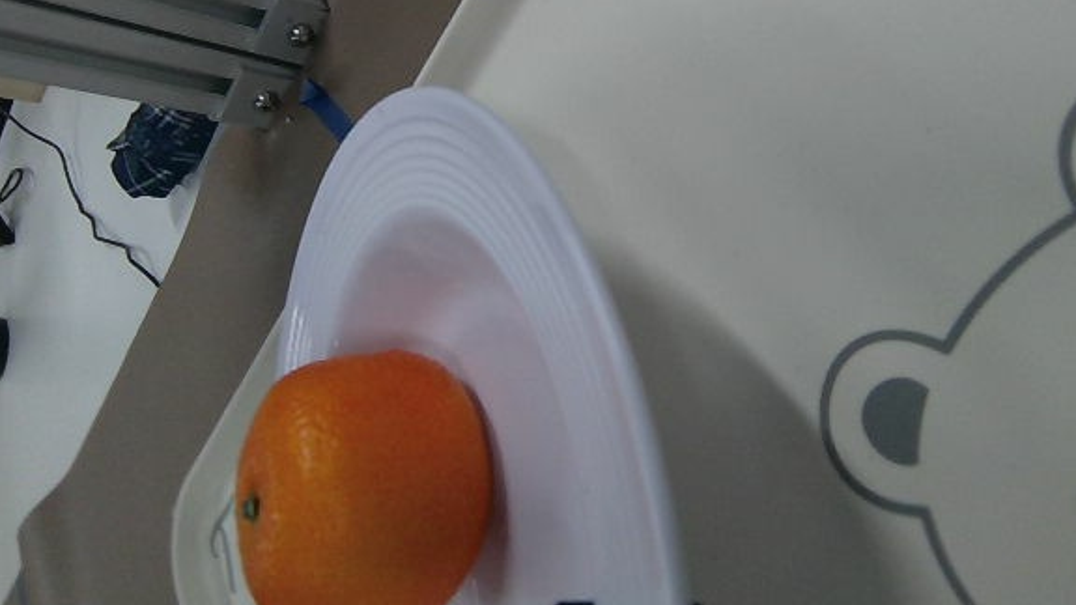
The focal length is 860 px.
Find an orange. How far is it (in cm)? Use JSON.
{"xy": [367, 488], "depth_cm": 18.8}
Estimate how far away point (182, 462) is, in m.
0.387
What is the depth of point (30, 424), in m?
0.832
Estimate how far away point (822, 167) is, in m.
0.192
